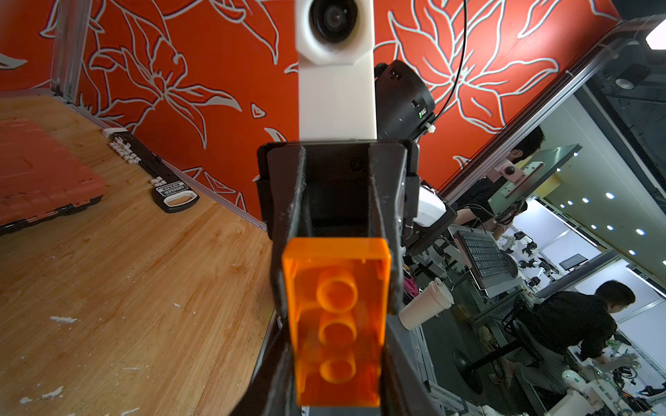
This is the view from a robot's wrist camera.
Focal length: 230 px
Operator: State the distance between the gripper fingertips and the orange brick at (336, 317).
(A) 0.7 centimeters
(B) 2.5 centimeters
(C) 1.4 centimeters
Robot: (B)
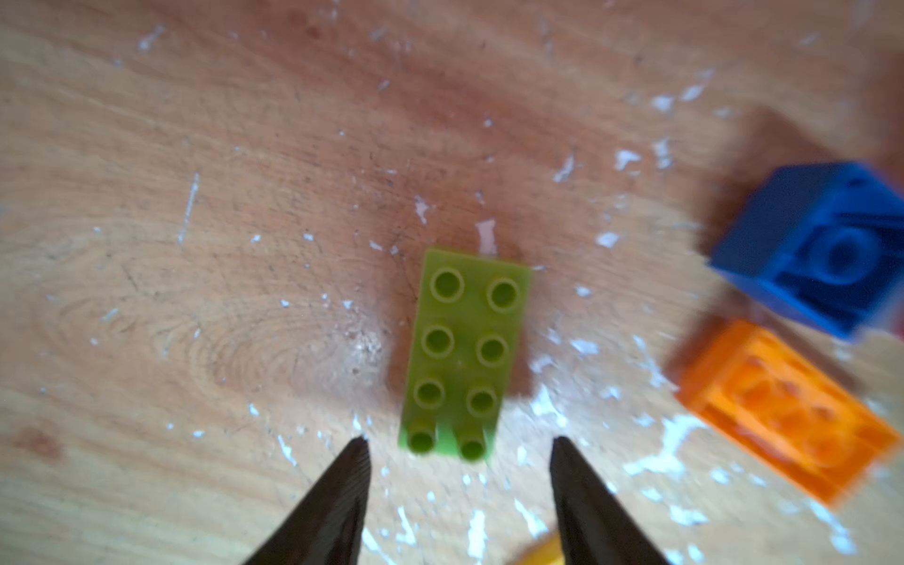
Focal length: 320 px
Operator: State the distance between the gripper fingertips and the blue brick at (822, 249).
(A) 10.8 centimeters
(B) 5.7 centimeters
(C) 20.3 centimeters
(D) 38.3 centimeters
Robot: (A)
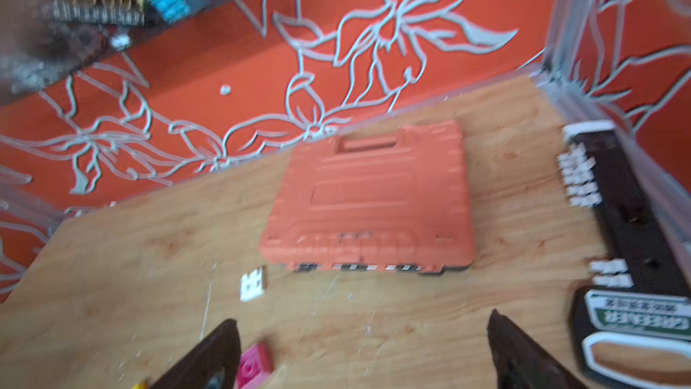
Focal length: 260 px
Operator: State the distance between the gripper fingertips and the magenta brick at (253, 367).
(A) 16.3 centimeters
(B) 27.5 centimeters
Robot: (B)
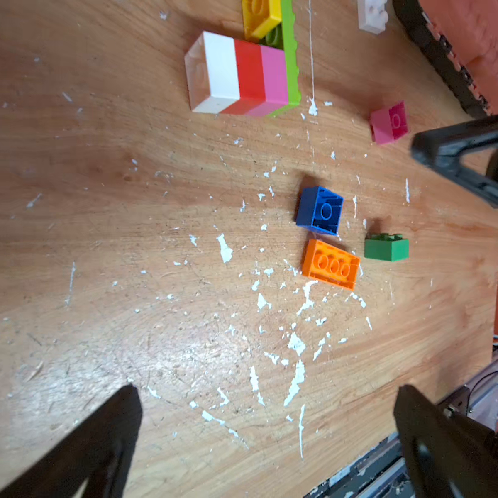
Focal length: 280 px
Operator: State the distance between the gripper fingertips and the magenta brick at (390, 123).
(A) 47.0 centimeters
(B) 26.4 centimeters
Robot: (B)
